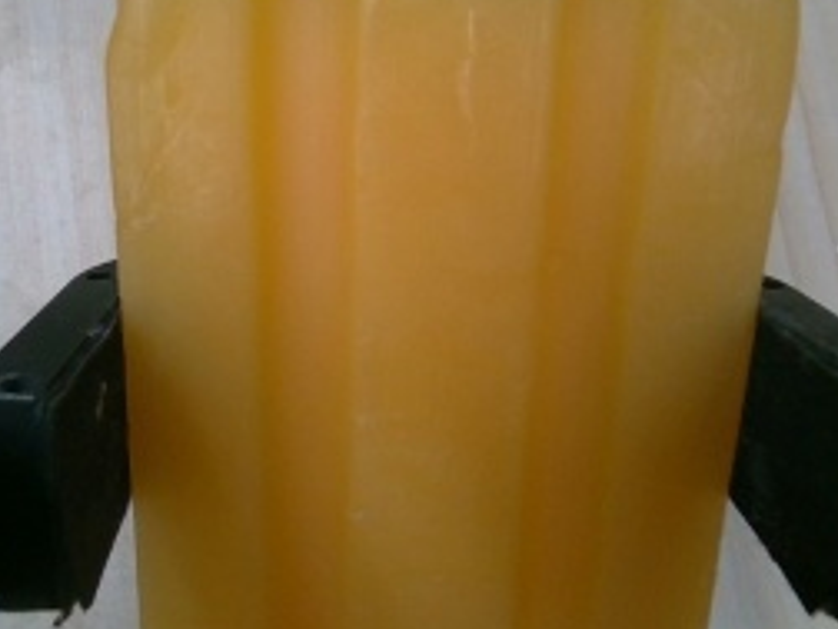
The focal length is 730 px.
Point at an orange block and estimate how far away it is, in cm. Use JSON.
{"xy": [450, 294], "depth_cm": 7.2}
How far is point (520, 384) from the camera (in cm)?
7.4
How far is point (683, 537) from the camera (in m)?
0.08
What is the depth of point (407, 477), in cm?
7.5
